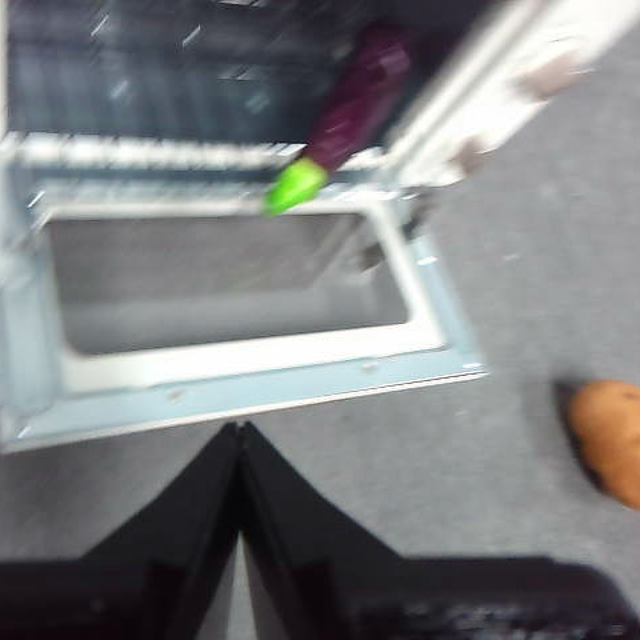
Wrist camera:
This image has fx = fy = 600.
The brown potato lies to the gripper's right.
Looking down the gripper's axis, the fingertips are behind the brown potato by 27 cm.
